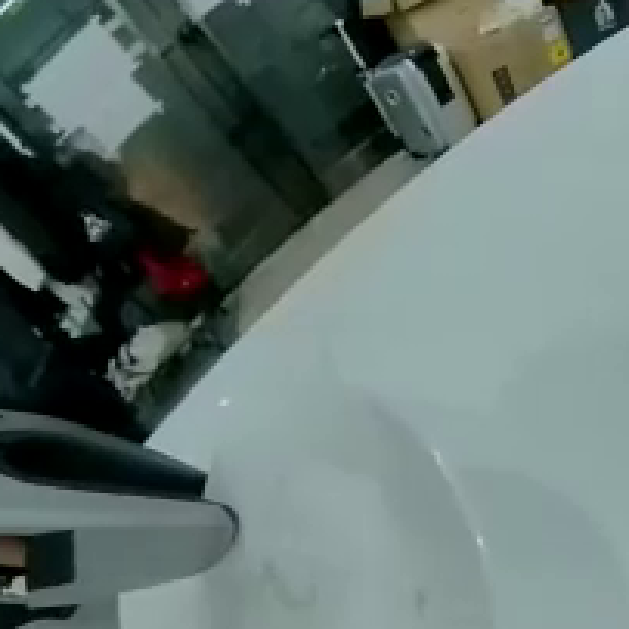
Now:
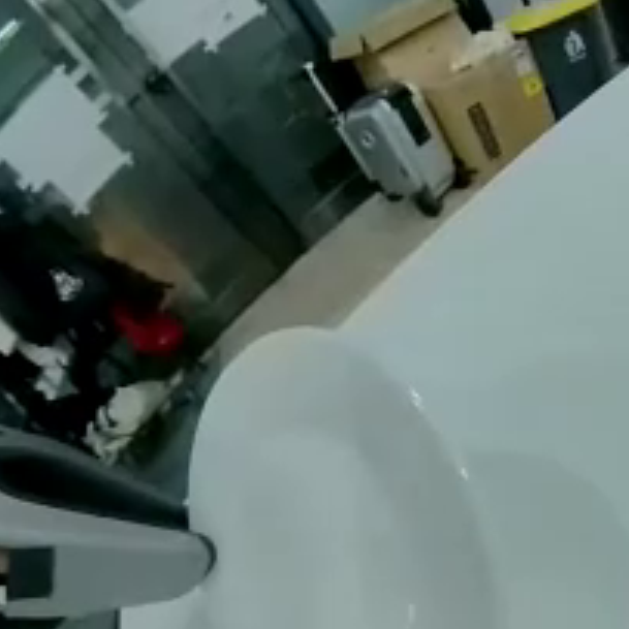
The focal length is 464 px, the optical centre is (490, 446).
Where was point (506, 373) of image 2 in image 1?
[415, 296]
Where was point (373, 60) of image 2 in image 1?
[402, 19]
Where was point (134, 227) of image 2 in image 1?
[162, 173]
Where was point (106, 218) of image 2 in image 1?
[135, 164]
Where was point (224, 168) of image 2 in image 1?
[252, 119]
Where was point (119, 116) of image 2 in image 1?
[152, 65]
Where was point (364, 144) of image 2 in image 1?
[389, 101]
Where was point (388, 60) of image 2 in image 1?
[418, 20]
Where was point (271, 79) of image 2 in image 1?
[303, 31]
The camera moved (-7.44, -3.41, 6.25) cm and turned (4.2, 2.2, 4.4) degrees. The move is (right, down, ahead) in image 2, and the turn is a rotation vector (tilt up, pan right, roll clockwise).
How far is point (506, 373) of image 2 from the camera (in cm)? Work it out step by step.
In image 1: (415, 296)
Lens distortion: small
With the camera's turn undone = (415, 296) rotated by (-4.2, -2.2, -4.4) degrees = (388, 339)
Parallax in x = 388 - 506 = -118 px
Pixels from centre = 388 - 490 = -102 px
Depth = (focal length * move right - pixels from centre * move ahead) / parallax = (464 * (-7.44) - (-102) * 6.25) / (-118) = (-3452.16 - (-637.5)) / (-118) = -2814.66 / (-118) = 23.9 cm
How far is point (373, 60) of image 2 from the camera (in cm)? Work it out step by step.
In image 1: (402, 19)
Lens distortion: too large to triangulate
Estimated depth ~ 168.2 cm
